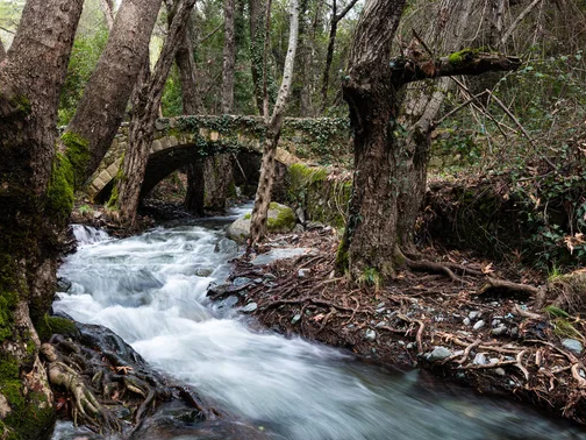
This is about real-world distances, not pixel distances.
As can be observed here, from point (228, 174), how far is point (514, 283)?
11.9 meters

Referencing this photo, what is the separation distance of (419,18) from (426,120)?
273 cm

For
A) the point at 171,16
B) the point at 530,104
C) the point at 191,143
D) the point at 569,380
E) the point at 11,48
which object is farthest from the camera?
the point at 191,143

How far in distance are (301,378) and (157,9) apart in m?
3.45

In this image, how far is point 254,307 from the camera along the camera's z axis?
17.3 feet

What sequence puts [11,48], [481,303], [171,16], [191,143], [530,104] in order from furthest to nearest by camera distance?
[191,143] > [171,16] > [530,104] > [481,303] > [11,48]

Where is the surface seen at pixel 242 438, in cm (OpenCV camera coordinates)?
(-34, 146, 299)

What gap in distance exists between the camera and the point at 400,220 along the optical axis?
210 inches

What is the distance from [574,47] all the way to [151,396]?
729 centimetres

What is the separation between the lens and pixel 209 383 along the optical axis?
3.92 metres

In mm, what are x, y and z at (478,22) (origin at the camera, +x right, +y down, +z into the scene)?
(2564, -2725, 6163)

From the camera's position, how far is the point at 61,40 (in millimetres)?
2769

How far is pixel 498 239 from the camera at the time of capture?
521cm

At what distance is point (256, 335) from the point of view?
4.83m

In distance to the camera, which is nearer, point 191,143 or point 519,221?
point 519,221

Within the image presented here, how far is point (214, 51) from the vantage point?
2208 cm

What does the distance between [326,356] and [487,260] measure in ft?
7.76

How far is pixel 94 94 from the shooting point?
3.36 meters

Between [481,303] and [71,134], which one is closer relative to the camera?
[71,134]

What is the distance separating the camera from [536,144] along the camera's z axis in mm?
4623

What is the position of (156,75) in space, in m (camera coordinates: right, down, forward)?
(-2.92, -3.10, 9.48)

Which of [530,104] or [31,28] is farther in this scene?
[530,104]

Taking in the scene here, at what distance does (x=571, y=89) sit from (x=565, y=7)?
5.05 feet
